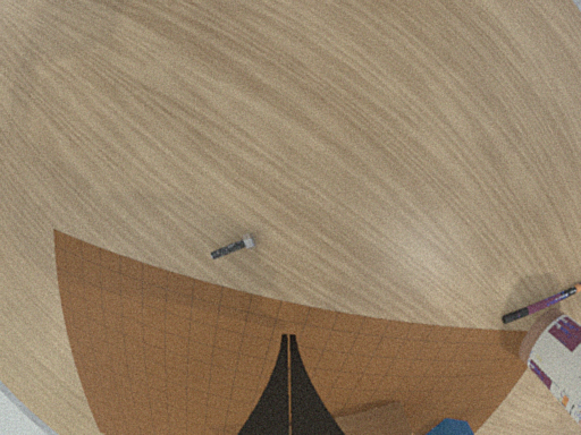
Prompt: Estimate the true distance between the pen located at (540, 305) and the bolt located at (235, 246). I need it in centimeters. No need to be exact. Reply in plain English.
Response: That's roughly 24 centimeters.

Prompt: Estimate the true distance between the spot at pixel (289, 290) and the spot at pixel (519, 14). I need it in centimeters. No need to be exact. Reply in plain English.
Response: That's roughly 26 centimeters.

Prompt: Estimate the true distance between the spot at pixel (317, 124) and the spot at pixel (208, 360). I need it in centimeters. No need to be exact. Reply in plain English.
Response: That's roughly 17 centimeters.

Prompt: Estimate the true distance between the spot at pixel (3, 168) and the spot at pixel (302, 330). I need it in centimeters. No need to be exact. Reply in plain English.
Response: That's roughly 27 centimeters.

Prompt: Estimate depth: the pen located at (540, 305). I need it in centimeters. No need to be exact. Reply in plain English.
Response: 15 centimeters.

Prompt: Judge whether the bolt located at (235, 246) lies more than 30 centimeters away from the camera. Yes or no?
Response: No.

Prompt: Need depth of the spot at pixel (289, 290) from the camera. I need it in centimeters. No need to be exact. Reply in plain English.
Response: Roughly 16 centimeters from the viewpoint.

